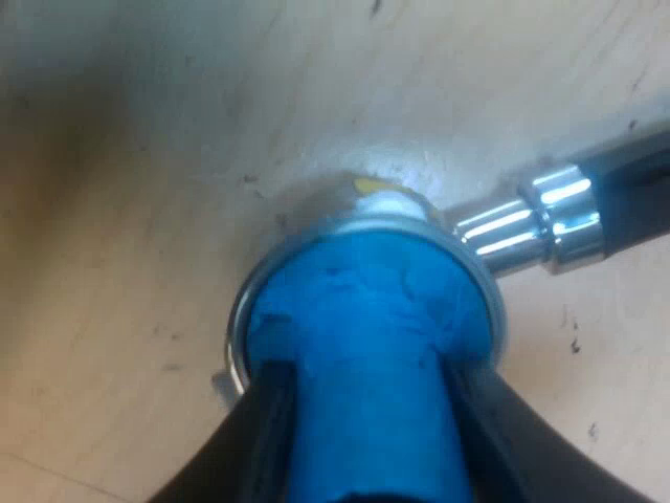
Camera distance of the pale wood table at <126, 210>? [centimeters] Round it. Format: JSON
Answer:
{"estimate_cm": 16}
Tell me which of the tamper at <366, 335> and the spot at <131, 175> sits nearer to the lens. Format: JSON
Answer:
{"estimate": "tamper at <366, 335>"}
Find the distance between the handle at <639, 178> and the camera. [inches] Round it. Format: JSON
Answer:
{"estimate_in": 6}
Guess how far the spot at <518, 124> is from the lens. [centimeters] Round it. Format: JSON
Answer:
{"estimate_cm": 17}
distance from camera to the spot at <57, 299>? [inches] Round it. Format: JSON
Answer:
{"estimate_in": 6}
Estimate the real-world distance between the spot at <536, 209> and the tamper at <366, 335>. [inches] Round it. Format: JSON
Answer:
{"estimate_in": 3}
